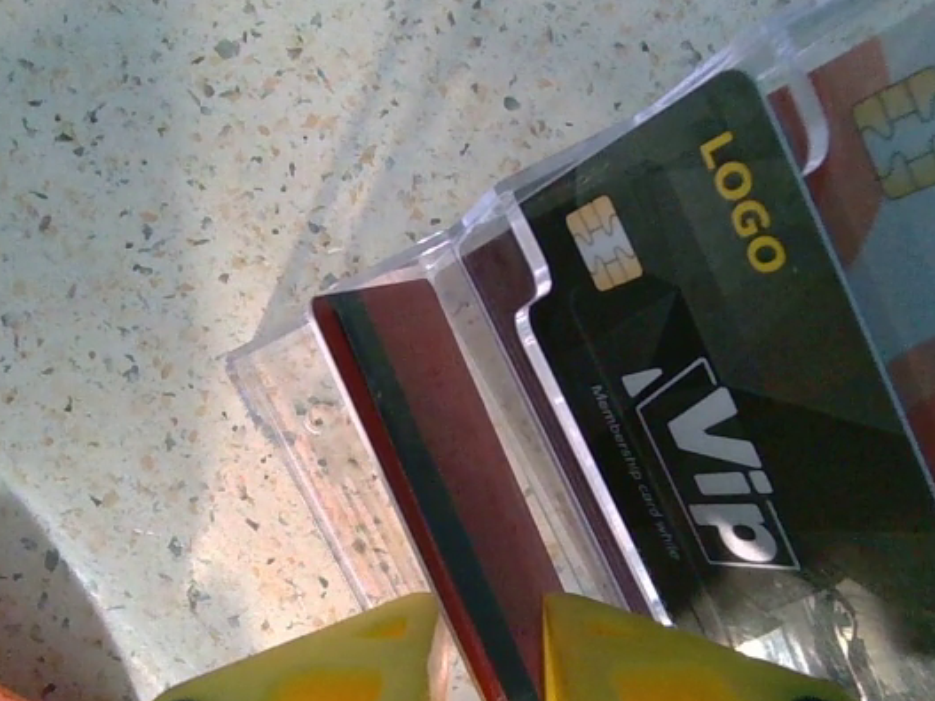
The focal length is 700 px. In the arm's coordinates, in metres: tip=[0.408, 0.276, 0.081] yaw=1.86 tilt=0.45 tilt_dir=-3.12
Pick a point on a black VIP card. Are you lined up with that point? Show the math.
Black VIP card: at (712, 417)
Going straight down, the gripper lands at: (493, 627)
Gap right in the picture ≈ 0.026 m
Gap up in the picture ≈ 0.028 m
Picture right, in the arm's axes = (cos(yaw), sin(yaw)) = (cos(1.86), sin(1.86)) = (-0.285, 0.958)
Picture up, in the arm's axes = (-sin(yaw), cos(yaw)) = (-0.958, -0.285)
Move = gap right · picture right + gap up · picture up = 0.026 · (-0.285, 0.958) + 0.028 · (-0.958, -0.285) = (-0.034, 0.017) m
New position = tip + move = (0.408, 0.276) + (-0.034, 0.017) = (0.374, 0.293) m
Length of the move = √((-0.034)² + 0.017²) = 0.038 m
Lined up (within 0.02 m)? 0.038 ≥ 0.02, so no
